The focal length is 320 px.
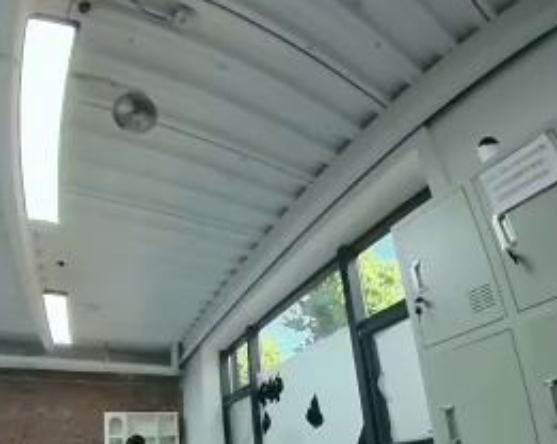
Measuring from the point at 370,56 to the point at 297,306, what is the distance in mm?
2033

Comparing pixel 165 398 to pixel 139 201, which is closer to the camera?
pixel 139 201

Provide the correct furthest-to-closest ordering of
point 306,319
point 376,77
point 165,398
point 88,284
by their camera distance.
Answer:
point 165,398, point 88,284, point 306,319, point 376,77

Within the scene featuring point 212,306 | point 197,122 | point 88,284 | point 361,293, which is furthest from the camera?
point 212,306

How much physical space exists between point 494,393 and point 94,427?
4.634 meters

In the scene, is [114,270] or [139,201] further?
[114,270]

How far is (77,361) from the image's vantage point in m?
3.772

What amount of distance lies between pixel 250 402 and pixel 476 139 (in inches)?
119.29

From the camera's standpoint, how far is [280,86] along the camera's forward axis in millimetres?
1846

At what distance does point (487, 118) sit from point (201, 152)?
158.9cm

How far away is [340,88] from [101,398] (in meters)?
4.379

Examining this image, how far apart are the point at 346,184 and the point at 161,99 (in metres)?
1.168

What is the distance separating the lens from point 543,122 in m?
1.140

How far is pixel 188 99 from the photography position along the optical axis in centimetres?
186.9

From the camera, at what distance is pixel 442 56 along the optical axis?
5.443 ft

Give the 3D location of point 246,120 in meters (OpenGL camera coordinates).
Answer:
(-0.189, 0.581, -2.000)

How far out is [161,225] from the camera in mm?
2605

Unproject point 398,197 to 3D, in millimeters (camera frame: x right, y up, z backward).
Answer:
(745, 186, -2053)

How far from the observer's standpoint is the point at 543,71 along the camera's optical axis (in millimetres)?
1222

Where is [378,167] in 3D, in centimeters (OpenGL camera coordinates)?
(58.0, 34.7, -196.5)

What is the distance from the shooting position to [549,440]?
0.406 metres

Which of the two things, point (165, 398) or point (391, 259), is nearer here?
point (391, 259)

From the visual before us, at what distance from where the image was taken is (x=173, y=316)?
12.439 ft
